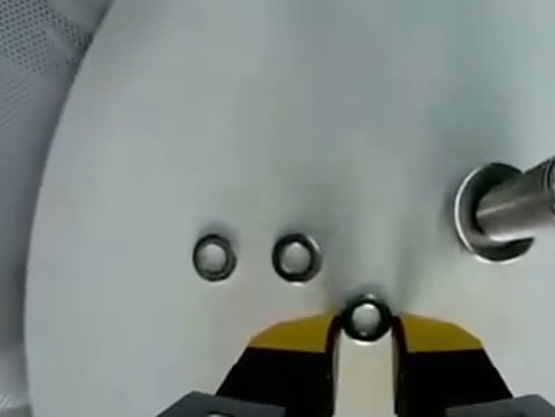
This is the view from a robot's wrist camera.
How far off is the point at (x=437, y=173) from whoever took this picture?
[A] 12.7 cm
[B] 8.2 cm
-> A
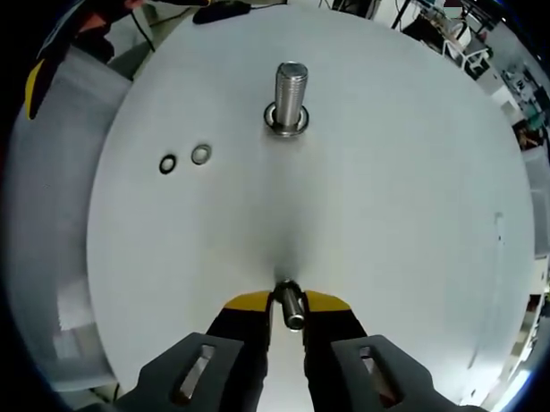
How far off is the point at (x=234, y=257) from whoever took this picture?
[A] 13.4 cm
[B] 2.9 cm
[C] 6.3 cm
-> A
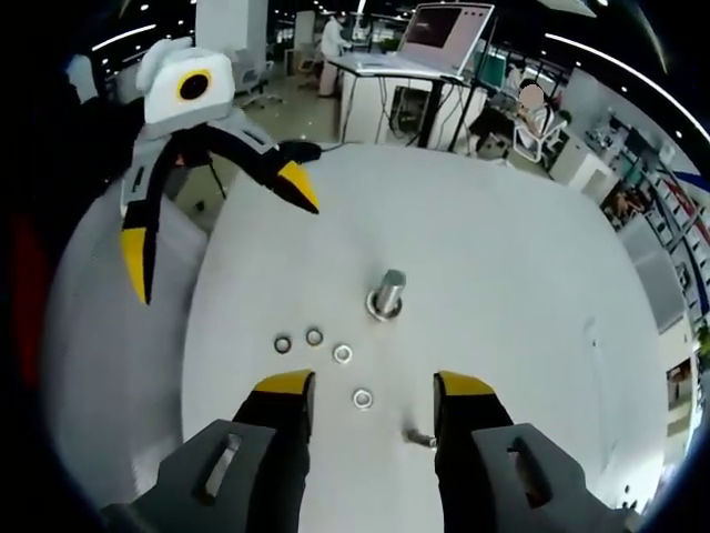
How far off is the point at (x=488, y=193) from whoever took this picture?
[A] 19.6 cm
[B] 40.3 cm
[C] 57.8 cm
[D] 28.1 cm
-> B
